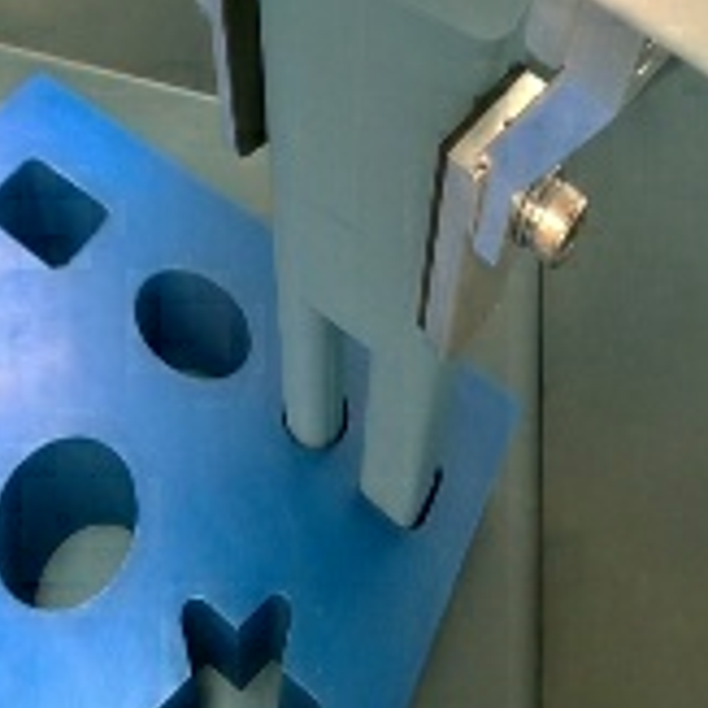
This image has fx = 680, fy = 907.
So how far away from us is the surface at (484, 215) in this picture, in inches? 4.6 in
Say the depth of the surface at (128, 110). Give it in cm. 35.5 cm
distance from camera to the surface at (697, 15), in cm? 7.1 cm
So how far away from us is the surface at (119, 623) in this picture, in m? 0.193 m
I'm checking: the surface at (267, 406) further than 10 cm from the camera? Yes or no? yes
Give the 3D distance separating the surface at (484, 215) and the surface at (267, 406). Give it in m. 0.129 m
